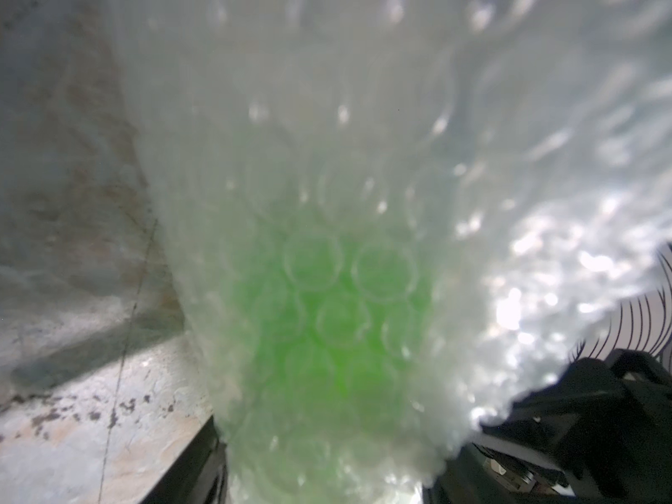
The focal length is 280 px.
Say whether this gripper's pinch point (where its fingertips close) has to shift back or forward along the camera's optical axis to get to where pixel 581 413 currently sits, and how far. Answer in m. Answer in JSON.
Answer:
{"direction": "forward", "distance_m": 0.055}

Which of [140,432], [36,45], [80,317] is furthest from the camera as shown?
[140,432]

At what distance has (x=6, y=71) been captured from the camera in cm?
5.9

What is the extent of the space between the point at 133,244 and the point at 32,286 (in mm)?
25

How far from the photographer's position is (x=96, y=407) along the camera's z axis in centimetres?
9.1

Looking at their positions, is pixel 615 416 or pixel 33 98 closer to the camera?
pixel 33 98

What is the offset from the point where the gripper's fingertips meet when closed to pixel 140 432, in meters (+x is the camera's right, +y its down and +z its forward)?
(-0.071, 0.014, 0.011)

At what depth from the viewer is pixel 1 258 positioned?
6.6 centimetres

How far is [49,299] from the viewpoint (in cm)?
7.5

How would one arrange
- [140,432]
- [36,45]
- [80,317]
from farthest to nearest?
[140,432], [80,317], [36,45]

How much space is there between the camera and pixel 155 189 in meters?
0.089

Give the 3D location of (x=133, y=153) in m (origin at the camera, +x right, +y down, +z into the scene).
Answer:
(-0.059, -0.027, 0.080)

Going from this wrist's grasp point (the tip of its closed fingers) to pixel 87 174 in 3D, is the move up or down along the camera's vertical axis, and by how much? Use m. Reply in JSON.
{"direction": "up", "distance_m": 0.072}

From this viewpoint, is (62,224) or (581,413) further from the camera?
(581,413)

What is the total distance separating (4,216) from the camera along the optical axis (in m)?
0.065

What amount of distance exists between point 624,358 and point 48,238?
0.258 metres

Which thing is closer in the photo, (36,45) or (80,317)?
(36,45)

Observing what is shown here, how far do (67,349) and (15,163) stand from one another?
5.1 centimetres

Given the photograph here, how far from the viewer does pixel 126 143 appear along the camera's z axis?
0.078 m

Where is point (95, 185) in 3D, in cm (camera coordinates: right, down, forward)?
(-6.7, -1.7, 7.5)

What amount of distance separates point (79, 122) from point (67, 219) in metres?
0.024

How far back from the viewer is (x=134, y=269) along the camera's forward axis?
8.8cm

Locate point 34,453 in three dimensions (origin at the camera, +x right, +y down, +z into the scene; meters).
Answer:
(-0.096, 0.060, 0.082)

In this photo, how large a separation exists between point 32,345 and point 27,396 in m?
0.016

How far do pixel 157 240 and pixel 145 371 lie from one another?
0.154ft

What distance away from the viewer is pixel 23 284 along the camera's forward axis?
0.230ft

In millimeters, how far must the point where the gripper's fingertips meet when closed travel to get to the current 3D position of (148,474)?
85
